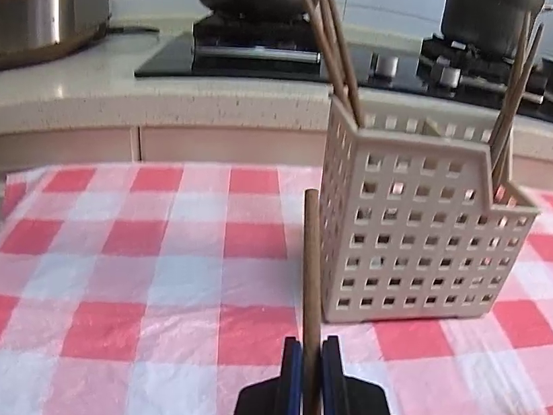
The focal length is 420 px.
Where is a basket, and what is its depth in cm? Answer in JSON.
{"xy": [420, 235], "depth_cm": 26.1}
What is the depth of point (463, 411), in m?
0.25
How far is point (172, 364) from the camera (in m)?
0.25
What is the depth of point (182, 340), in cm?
27.2
